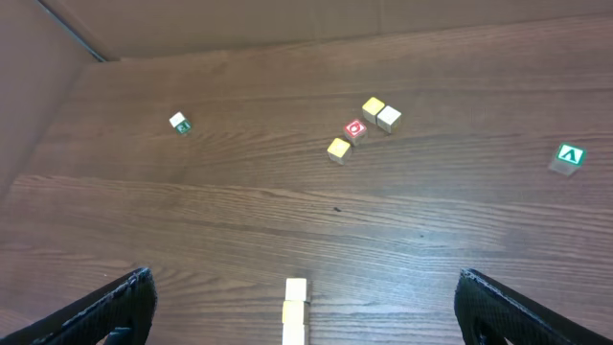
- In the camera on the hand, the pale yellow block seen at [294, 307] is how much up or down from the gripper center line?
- 28.1 centimetres down.
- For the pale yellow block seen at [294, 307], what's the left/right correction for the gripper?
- 1.5 centimetres left.
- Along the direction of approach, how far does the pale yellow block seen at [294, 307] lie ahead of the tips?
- 24.3 centimetres.
